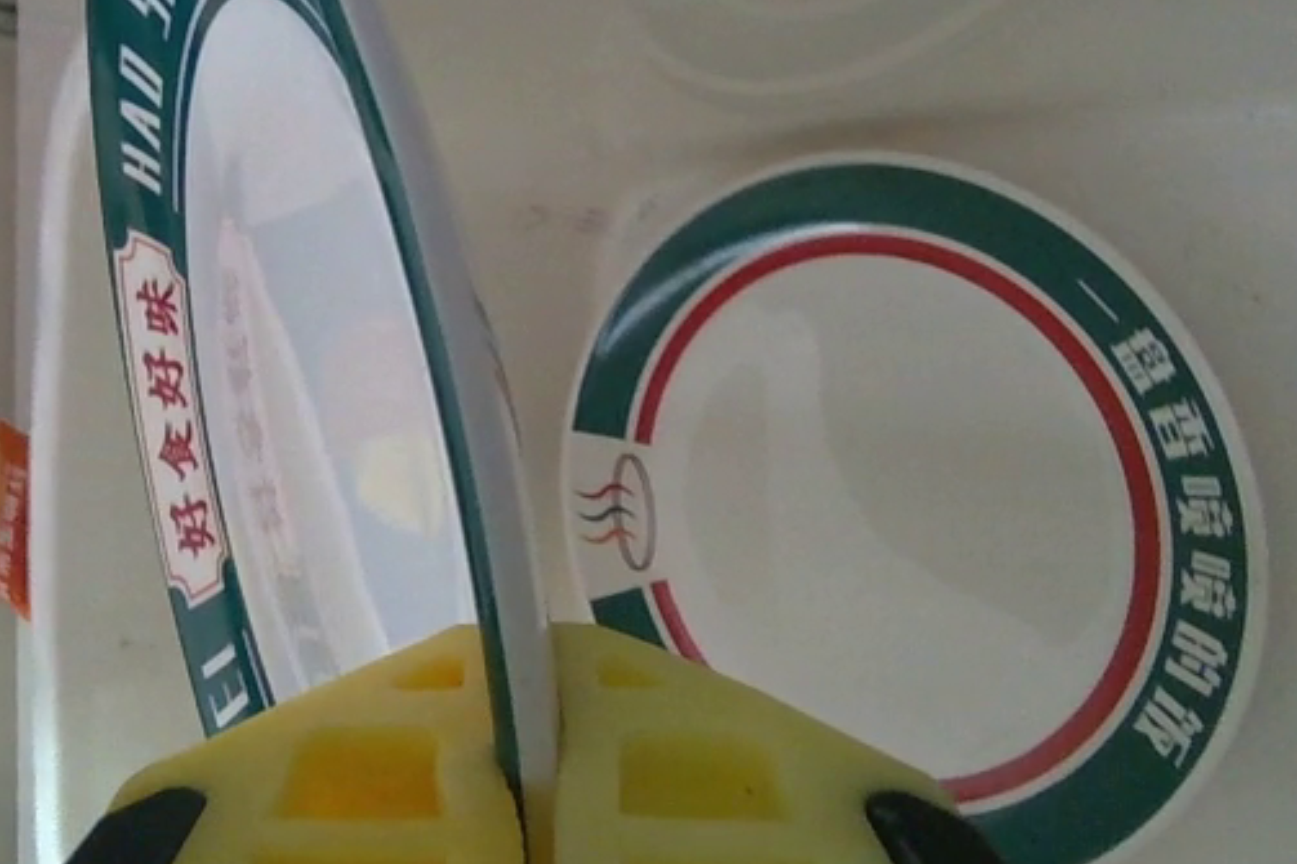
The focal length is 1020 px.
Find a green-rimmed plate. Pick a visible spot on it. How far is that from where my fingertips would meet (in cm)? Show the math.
Where the fingertips would meet: pixel (535, 677), depth ~ 9.4 cm
Green-rimmed plate: pixel (906, 468), depth ~ 26.2 cm
Forward = object depth - fingertip depth = 26.2 - 9.4 = 16.8 cm
Right of the fingertips ~ 9.9 cm
Down from the fingertips ~ 0.6 cm
Total distance = sqrt(forward**2 + right**2 + down**2) = sqrt(16.8**2 + 9.9**2 + 0.6**2) = 19.5 cm
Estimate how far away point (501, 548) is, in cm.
7.1
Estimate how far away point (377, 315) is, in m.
0.133
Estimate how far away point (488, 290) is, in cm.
39.2
